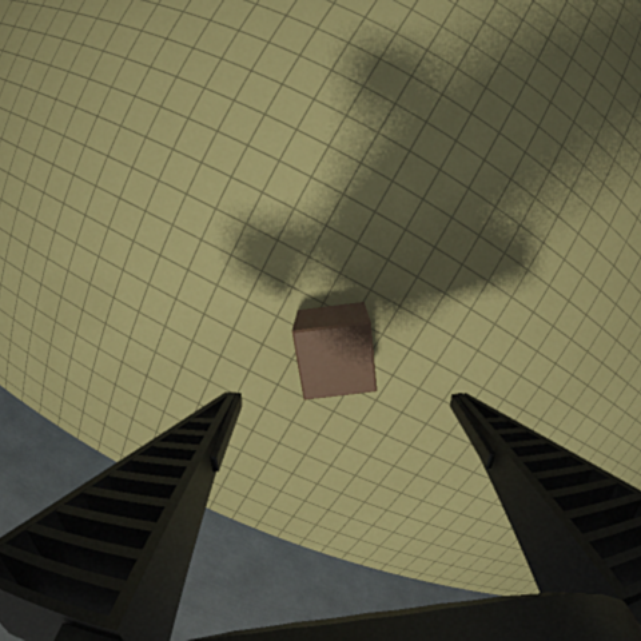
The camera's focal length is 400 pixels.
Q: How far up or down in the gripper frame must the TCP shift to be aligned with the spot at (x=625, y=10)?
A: 8.4 inches up
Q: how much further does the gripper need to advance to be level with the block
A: 1.9 inches
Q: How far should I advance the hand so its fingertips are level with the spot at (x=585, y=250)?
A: 3.1 inches
